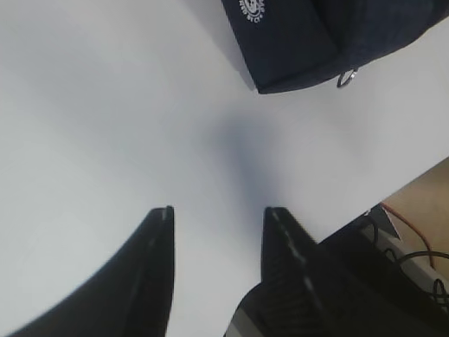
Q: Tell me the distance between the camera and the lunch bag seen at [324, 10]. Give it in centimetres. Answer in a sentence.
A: I'd estimate 25.7 centimetres.
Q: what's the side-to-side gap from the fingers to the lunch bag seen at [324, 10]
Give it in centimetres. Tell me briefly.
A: From here, 6.4 centimetres right.
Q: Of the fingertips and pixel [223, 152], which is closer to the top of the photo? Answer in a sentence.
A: Pixel [223, 152] is nearer the top of the photo than the fingertips.
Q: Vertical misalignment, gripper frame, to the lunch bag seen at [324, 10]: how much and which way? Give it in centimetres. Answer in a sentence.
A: Move 4.8 centimetres up.
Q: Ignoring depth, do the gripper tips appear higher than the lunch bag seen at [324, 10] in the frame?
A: No.
